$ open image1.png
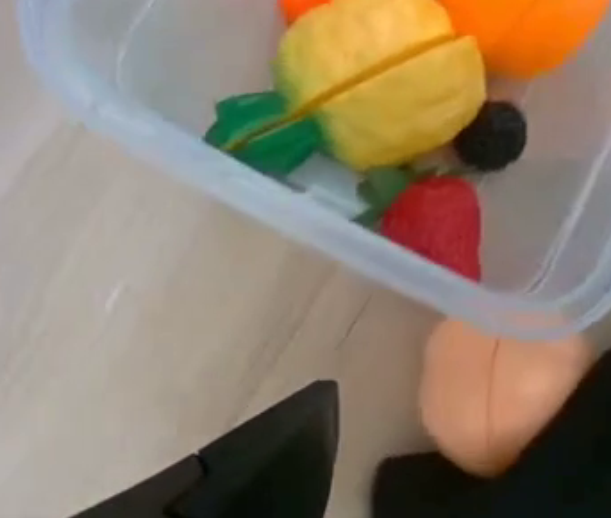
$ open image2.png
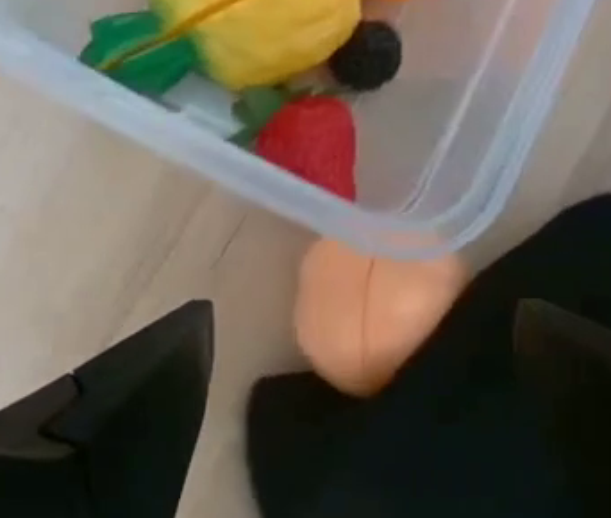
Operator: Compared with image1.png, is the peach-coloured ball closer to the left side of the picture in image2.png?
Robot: yes
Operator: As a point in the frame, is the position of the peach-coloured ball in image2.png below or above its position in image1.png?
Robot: above
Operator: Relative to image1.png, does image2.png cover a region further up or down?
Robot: down
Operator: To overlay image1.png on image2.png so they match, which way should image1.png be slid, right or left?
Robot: left
